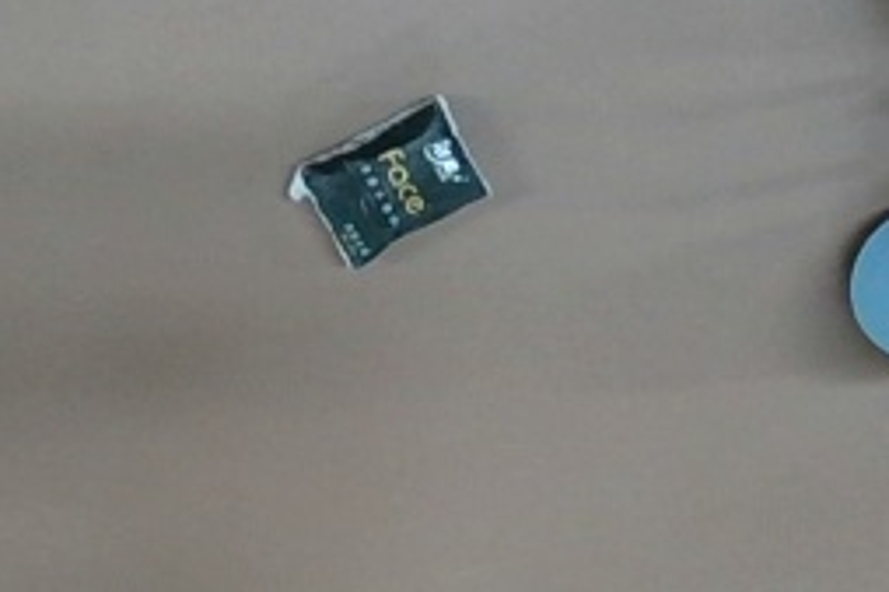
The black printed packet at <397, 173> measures 5.0 centimetres across.
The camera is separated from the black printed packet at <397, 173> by 61.5 centimetres.
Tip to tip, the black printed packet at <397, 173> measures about 7.2 centimetres.
